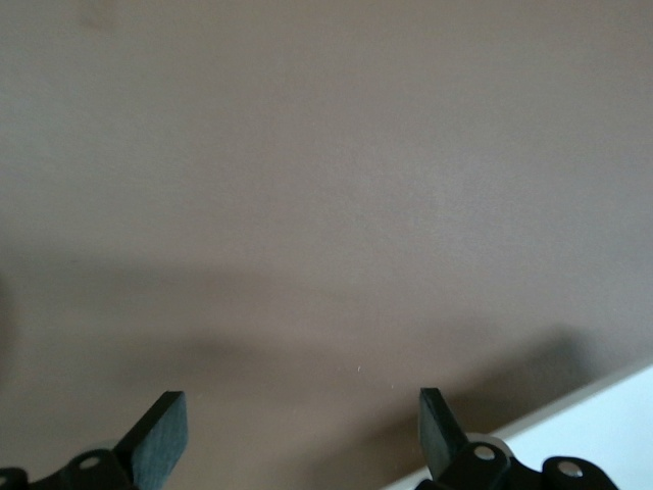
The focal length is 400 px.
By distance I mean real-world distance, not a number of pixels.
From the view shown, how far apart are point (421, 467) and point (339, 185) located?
9.06 inches

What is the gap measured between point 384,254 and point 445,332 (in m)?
0.078

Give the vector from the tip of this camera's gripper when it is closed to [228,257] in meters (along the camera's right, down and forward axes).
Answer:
(-0.063, -0.056, 0.123)

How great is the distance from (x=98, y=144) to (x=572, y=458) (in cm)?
30.9

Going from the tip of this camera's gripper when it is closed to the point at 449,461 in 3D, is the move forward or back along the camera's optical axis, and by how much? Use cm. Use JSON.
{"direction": "back", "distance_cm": 5.2}

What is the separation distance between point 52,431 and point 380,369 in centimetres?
24.0

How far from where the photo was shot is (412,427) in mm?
309

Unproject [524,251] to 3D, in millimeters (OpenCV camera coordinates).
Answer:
(155, 2, 312)

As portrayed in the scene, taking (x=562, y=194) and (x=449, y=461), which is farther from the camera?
(x=562, y=194)

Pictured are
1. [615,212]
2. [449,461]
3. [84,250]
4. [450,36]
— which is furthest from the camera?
[615,212]

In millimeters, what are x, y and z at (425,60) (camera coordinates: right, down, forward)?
(73, -142, 296)

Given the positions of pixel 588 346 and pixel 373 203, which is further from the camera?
pixel 588 346

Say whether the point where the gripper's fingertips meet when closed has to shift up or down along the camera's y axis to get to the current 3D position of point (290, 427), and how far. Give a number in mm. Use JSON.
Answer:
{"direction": "down", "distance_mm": 72}

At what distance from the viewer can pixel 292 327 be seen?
0.967 ft

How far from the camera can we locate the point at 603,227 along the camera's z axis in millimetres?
319

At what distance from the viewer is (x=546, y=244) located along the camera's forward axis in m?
0.314

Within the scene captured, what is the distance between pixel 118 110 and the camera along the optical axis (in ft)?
0.898

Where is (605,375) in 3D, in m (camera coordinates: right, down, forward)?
(0.228, 0.104, 0.324)

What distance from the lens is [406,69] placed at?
295mm

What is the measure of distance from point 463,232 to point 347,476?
0.210 meters

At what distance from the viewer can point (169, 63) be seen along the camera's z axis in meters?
0.276

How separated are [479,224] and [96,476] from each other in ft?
0.928

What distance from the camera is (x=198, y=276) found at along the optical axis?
285mm

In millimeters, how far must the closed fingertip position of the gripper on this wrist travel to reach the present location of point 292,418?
150

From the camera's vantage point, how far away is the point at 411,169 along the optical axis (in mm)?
299

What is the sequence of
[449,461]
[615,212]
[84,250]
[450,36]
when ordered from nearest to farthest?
[449,461]
[84,250]
[450,36]
[615,212]

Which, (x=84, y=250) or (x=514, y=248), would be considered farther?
(x=514, y=248)
